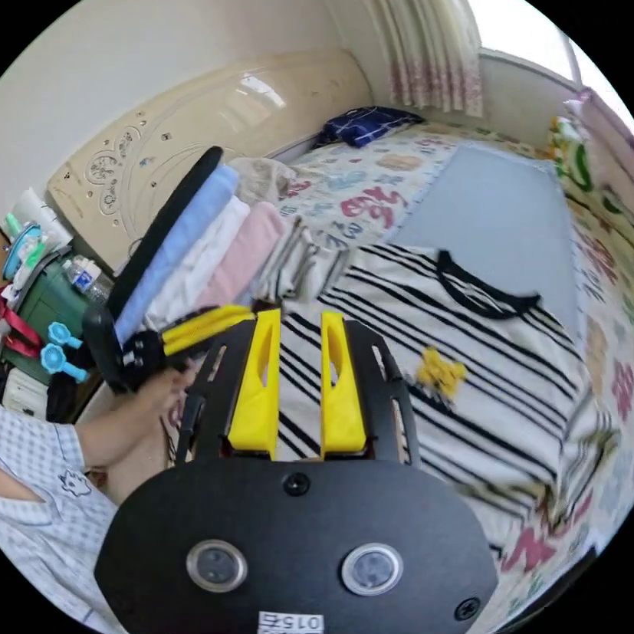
Operator: quick q: the surface at (303, 214) under 50 cm from the cam? Return a boolean.
Robot: false
Operator: The surface at (186, 225) further away than the surface at (440, 160)? Return a boolean.
Robot: false
Operator: Measure the straight-line distance from the surface at (323, 307) to the surface at (425, 302).
Robot: Between the surface at (323, 307) and the surface at (425, 302), the distance is 23.1 cm.
Operator: I wonder if the surface at (425, 302) is further away from the camera than the surface at (175, 255). Return a boolean.
Robot: true
Operator: Which one is closer up, the surface at (289, 193) or the surface at (323, 307)?
Robot: Of the surface at (289, 193) and the surface at (323, 307), the one in front from the camera's view is the surface at (323, 307).
